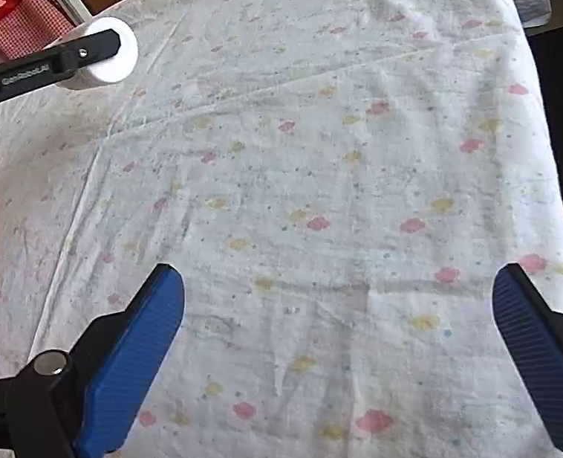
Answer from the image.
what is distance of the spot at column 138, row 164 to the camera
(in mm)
Estimated at 285 mm.
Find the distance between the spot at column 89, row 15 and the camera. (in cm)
Roughly 101.7 cm.
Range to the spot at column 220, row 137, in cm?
25.7 cm or so.
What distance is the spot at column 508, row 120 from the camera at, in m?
Close to 0.171 m.
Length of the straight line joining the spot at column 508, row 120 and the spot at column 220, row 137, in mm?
Best guess: 156 mm.
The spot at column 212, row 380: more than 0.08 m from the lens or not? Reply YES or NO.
YES
